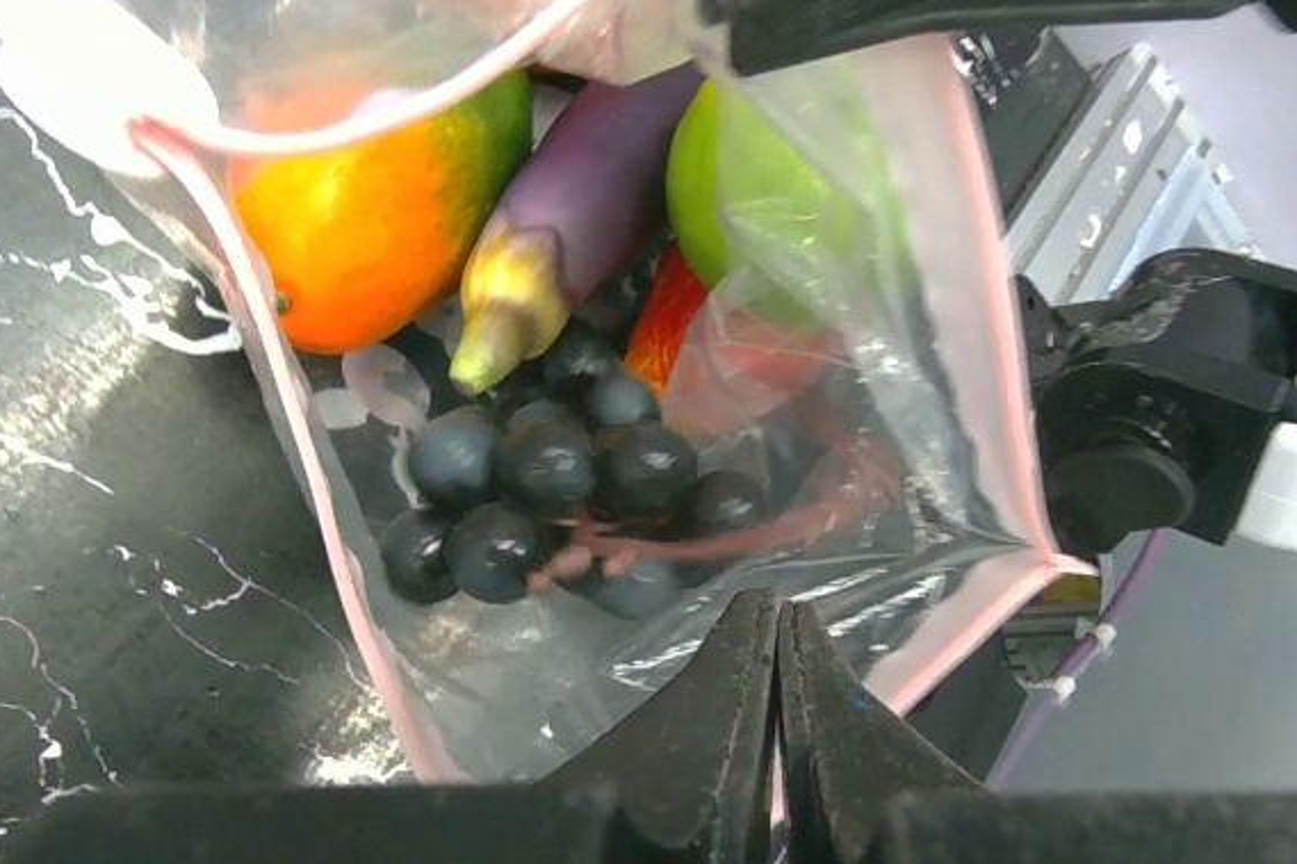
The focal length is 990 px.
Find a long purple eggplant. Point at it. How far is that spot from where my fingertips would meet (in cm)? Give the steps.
Where the fingertips would meet: at (773, 619), depth ≈ 14.9 cm
Long purple eggplant: at (582, 206), depth ≈ 25.1 cm
Ahead = object depth - fingertip depth = 25.1 - 14.9 = 10.2 cm
Right of the fingertips ≈ -5.0 cm
Down from the fingertips ≈ -9.3 cm
Straight-line distance = √(ahead² + right² + down²) = √(10.2² + (-5.0)² + (-9.3)²) = 14.7 cm
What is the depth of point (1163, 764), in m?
0.473
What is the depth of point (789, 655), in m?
0.121
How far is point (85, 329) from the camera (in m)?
0.245
